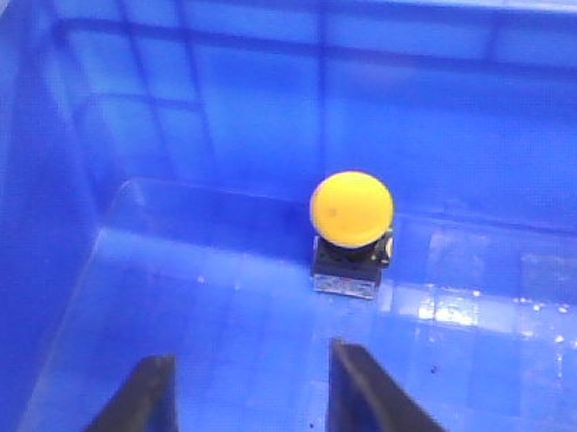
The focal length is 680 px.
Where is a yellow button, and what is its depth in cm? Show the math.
Pixel: (351, 205)
Opposite edges: (311, 209), (393, 209)
Size in the image = 393 − 311 = 82 px
Physical size ≈ 3.7 cm
Distance = focal length × physical size ÷ size in the image = 680 × 3.7 ÷ 82 = 30.7 cm
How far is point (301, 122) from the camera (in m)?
0.339
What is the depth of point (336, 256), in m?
0.333
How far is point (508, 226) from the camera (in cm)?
37.1
